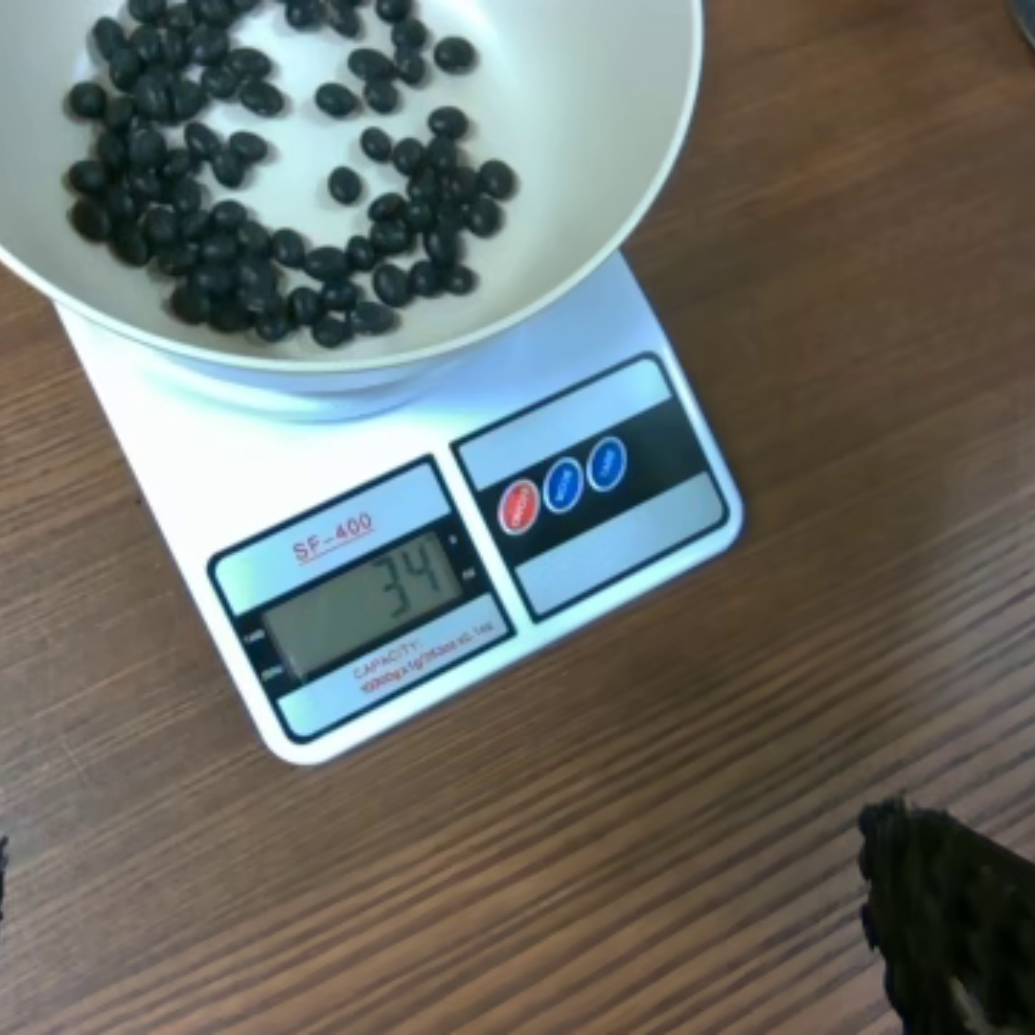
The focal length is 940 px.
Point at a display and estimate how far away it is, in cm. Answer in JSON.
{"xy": [398, 587], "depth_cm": 25.4}
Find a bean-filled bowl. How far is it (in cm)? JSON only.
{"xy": [309, 185], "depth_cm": 24.6}
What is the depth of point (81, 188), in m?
0.23
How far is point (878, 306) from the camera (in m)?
0.31
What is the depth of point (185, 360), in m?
0.18
